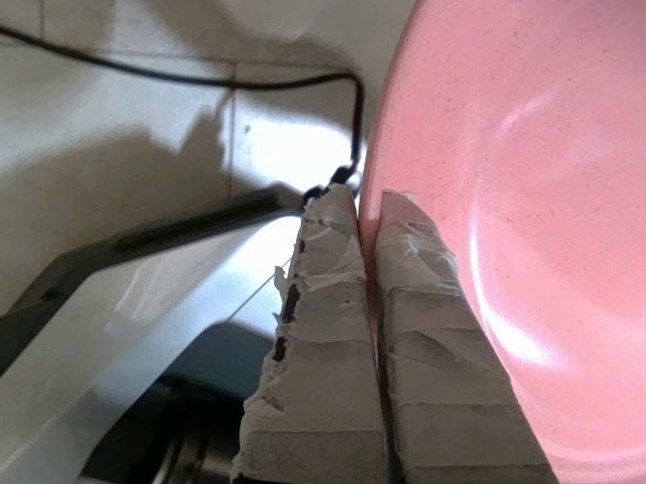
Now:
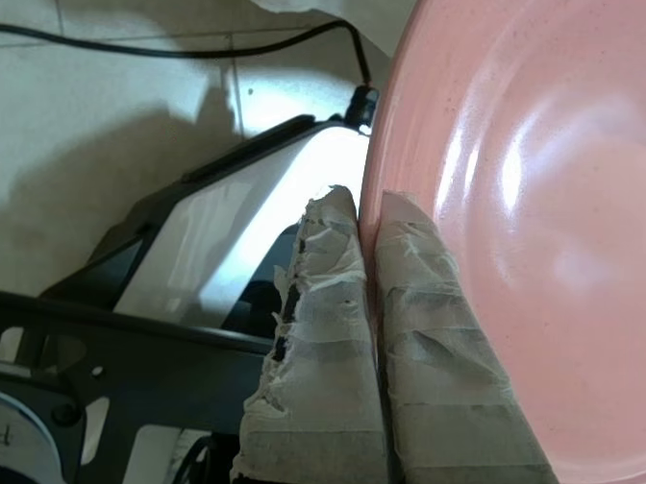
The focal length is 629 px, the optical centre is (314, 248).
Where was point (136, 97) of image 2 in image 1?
[114, 117]
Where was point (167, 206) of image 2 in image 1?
[79, 277]
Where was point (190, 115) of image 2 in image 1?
[174, 145]
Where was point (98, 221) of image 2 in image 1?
[52, 243]
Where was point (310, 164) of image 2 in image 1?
[254, 256]
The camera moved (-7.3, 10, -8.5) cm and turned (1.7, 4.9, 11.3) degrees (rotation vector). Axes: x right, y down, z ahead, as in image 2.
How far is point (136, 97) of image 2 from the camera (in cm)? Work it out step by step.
Same point in image 1: (114, 117)
Lens distortion: small
Without the rotation = (114, 117) rotated by (-1.7, -4.9, -11.3) degrees = (34, 180)
Disparity in x = 34 - 136 = -102 px
Pixels from centre = 34 - 314 = -280 px
Depth = (focal length · move right - pixels from centre · move ahead) / disparity = (629 · (-7.3) - (-280) · (-8.5)) / (-102) = (-4591.7 - 2380) / (-102) = -6971.7 / (-102) = 68.3 cm
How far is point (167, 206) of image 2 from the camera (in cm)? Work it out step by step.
Same point in image 1: (79, 277)
Lens distortion: small
Without the rotation = (79, 277) rotated by (-1.7, -4.9, -11.3) degrees = (28, 350)
Disparity in y = 350 - 206 = 144 px
Pixels from centre = 350 - 248 = 102 px
Depth = (focal length · move down - pixels from centre · move ahead) / disparity = (629 · 10 - 102 · (-8.5)) / 144 = (6290 - (-867)) / 144 = 7157 / 144 = 49.7 cm
